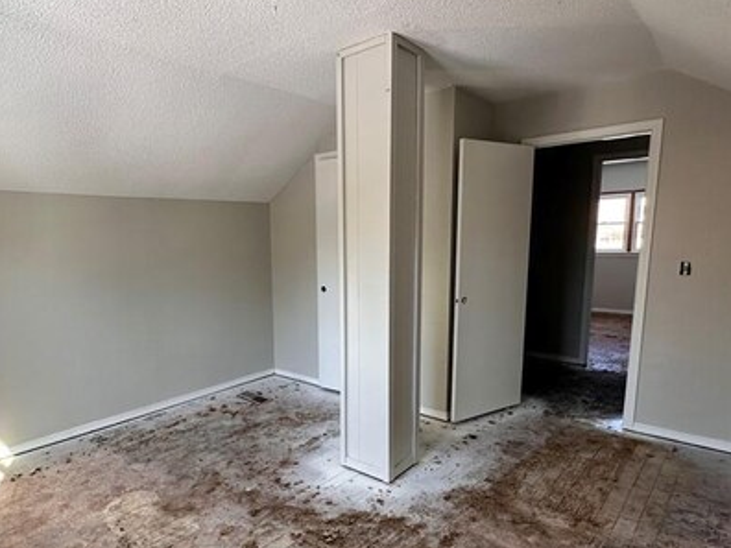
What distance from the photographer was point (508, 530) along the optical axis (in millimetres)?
2338

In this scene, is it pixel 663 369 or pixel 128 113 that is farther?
pixel 663 369

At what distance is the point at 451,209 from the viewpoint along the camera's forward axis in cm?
357

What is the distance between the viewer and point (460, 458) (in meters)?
3.06

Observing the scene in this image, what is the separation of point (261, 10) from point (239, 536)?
240 cm

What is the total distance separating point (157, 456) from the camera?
9.60 feet

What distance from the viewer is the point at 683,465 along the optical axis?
3081mm

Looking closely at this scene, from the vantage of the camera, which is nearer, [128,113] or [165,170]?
[128,113]

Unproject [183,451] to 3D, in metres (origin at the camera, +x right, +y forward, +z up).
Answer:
(-1.22, 3.02, -1.18)

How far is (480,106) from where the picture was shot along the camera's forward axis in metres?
3.83

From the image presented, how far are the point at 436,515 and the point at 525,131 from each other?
9.30 feet

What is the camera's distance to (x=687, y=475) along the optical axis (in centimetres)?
297

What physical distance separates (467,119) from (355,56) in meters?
1.29

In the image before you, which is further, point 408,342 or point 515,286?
point 515,286

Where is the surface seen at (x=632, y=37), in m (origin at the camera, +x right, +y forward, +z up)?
(1.28, 2.69, 1.14)

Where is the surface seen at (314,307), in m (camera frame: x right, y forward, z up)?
(-0.49, 4.40, -0.32)

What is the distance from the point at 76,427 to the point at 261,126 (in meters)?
2.53

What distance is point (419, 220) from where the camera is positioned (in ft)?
9.41

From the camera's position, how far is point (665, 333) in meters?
3.43

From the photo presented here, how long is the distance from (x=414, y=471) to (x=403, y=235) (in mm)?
1392

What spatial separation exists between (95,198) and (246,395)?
78.8 inches
